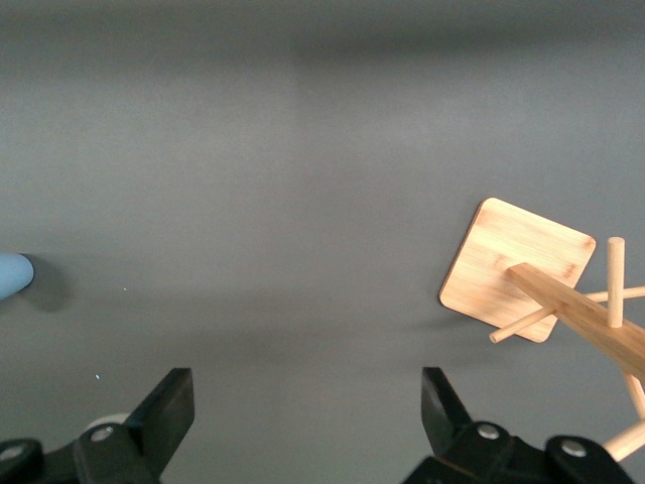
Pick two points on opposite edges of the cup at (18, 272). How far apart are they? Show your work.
Real size ≈ 5.8 cm
Edges: (18, 253), (18, 292)
Size in the image = 292 - 253 = 39 px
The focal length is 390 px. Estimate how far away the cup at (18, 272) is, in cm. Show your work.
Distance = focal length × real size / size in the image = 390 × 5.8 / 39 = 58.0 cm
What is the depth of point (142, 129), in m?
0.547
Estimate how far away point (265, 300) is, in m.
0.575
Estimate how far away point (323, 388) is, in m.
0.592
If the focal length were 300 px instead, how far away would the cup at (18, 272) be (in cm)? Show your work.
Distance = focal length × real size / size in the image = 300 × 5.8 / 39 = 44.6 cm
